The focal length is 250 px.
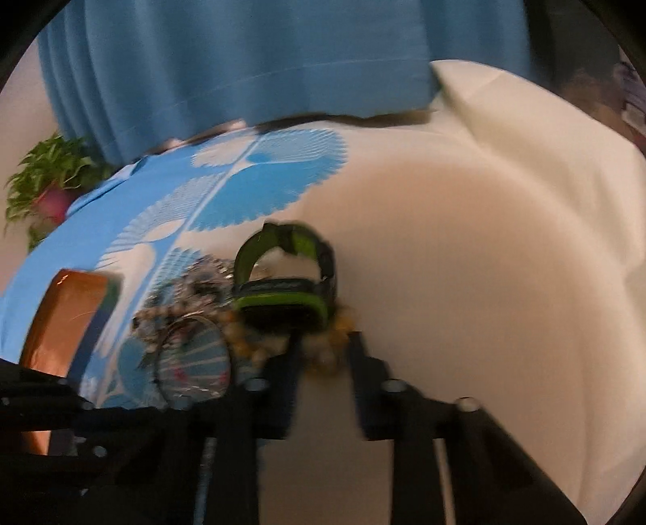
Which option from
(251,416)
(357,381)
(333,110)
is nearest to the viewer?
(251,416)

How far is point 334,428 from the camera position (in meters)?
0.102

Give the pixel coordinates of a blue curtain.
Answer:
(242, 60)

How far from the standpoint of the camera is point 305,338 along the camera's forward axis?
0.118m

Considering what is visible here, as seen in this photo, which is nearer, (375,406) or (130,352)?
(375,406)

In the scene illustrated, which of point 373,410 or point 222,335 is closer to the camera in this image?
point 373,410

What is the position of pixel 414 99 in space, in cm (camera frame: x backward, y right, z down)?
(-28.2, 13.3, -25.5)

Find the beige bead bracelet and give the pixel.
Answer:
(323, 359)

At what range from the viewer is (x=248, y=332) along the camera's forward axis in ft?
0.426

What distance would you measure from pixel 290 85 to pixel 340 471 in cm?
46.2

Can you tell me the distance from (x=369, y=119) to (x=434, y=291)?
13.78 inches

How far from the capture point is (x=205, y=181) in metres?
0.300

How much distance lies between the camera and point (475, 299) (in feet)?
0.435

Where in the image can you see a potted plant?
(48, 181)

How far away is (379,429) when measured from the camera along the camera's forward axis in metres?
0.065

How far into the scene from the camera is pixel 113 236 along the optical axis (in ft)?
0.887

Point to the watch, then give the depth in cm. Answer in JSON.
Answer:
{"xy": [282, 291], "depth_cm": 10.9}

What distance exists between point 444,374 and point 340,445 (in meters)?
0.062

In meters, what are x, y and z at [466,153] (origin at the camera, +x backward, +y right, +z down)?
(-0.255, 0.183, -0.153)

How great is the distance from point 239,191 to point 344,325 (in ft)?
0.678

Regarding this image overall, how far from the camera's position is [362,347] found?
10.0cm
